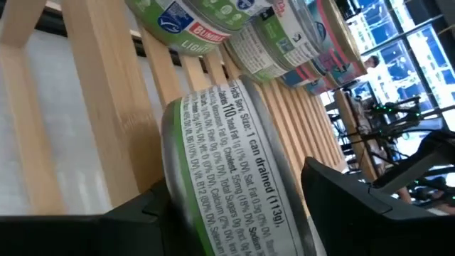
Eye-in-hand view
For the labelled tin near 340,50, what's the left/right correction for the gripper in millimeters? Answer in a sentence. The horizontal offset in the image from the tool tip to the labelled tin near 340,50 is 106mm right.
In which lateral direction, left or right, does the green-labelled tin near 229,13 sit relative to the gripper? Answer in a sentence. Horizontally, the green-labelled tin near 229,13 is offset from the gripper to the left.
Checking: how far is the green-label tuna can near 234,188 from my camera right now in millimeters? Answer in a sentence. Measured from the camera, the green-label tuna can near 234,188 is 67mm away.
Sideways distance, fingertips to the green-label tuna can near 234,188 in millimeters? Answer in a sentence. I need to move sideways to line up with the green-label tuna can near 234,188, and the move is 8mm left.
